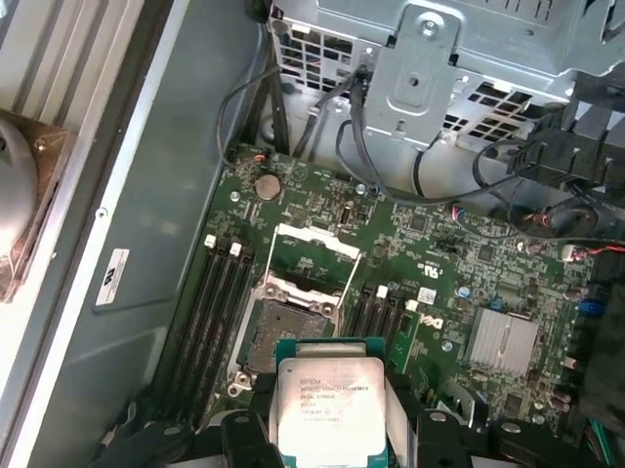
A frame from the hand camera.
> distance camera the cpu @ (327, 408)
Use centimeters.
Close to 15.1 centimeters.
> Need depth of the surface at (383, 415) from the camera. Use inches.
About 6.0 inches from the camera.
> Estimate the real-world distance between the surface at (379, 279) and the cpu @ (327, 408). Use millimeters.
It comes to 165 millimeters.
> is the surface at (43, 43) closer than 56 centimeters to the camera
Yes.
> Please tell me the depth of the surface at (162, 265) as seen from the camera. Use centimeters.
It's roughly 25.8 centimeters from the lens.
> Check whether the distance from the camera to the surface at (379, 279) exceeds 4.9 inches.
Yes.
